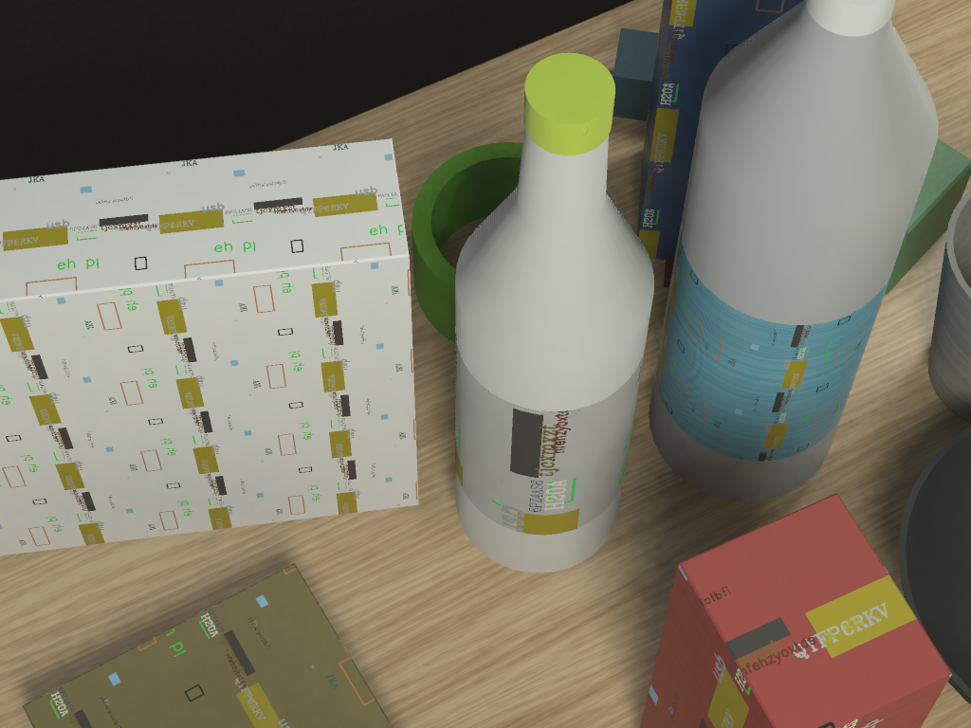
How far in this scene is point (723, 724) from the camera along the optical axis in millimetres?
705

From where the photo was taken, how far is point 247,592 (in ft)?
2.758

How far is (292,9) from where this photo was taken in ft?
4.561

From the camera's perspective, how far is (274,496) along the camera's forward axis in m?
0.868

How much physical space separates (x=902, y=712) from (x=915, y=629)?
30 millimetres

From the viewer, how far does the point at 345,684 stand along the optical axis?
2.689 ft

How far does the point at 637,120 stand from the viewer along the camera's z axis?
1.012 m

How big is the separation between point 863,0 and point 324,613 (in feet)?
1.168

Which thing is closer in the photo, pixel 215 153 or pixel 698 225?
pixel 698 225

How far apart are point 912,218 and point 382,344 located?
0.289 meters

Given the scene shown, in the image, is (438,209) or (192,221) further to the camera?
(438,209)

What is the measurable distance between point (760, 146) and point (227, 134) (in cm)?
83.1

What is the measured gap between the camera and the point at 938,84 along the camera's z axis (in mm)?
1027

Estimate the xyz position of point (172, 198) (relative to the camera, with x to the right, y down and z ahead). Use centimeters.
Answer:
(-11.8, -6.2, 73.0)

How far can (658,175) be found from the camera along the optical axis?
2.977 feet

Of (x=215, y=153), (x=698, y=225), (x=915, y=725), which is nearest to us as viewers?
(x=915, y=725)

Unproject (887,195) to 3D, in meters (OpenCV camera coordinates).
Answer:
(0.145, -0.061, 0.702)

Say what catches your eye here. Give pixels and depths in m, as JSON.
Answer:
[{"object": "bottle", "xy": [550, 336], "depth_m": 0.712}]
